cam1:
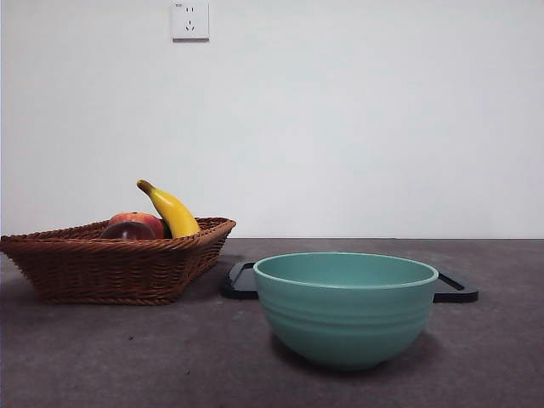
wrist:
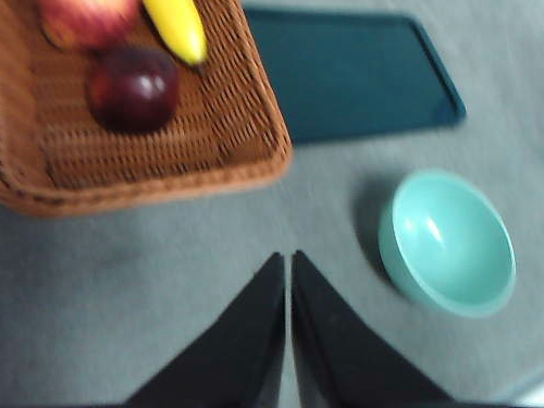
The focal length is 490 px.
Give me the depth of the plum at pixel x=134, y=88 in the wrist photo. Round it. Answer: 13 inches
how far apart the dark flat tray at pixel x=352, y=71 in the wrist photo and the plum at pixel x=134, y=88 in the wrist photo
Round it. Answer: 10 inches
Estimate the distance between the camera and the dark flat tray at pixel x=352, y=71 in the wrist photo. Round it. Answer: 21 inches
